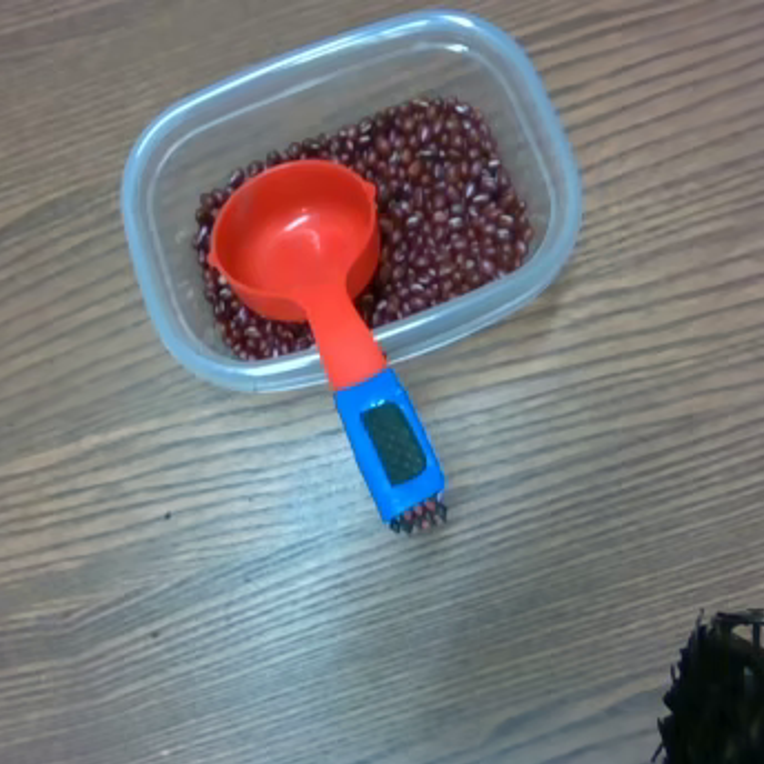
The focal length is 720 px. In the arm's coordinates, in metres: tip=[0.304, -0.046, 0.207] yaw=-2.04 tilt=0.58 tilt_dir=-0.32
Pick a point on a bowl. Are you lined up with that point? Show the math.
Bowl: pixel (434, 52)
Spot straight below the gripper: (381, 551)
Gap right in the picture ≈ 0.022 m
Gap up in the picture ≈ 0.189 m
Picture right, in the arm's axes = (cos(yaw), sin(yaw)) = (cos(-2.04), sin(-2.04)) = (-0.452, -0.892)
Picture up, in the arm's axes = (-sin(yaw), cos(yaw)) = (0.892, -0.452)
Move = gap right · picture right + gap up · picture up = 0.022 · (-0.452, -0.892) + 0.189 · (0.892, -0.452) = (0.159, -0.105) m
Goal = tip + move = (0.304, -0.046) + (0.159, -0.105) = (0.463, -0.151) m
Distance to move = √(0.159² + (-0.105)²) = 0.191 m
Lined up (within 0.02 m)? 0.191 ≥ 0.02, so no
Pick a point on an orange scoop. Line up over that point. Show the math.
Orange scoop: pixel (296, 240)
Spot straight below the gripper: (381, 551)
Gap right in the picture ≈ -0.034 m
Gap up in the picture ≈ 0.127 m
Picture right, in the arm's axes = (cos(yaw), sin(yaw)) = (cos(-2.04), sin(-2.04)) = (-0.452, -0.892)
Picture up, in the arm's axes = (-sin(yaw), cos(yaw)) = (0.892, -0.452)
Move = gap right · picture right + gap up · picture up = -0.034 · (-0.452, -0.892) + 0.127 · (0.892, -0.452) = (0.129, -0.027) m
Goal = tip + move = (0.304, -0.046) + (0.129, -0.027) = (0.433, -0.073) m
Distance to move = √(0.129² + (-0.027)²) = 0.132 m
Lined up to begin with (within 0.02 m)? 0.132 ≥ 0.02, so no
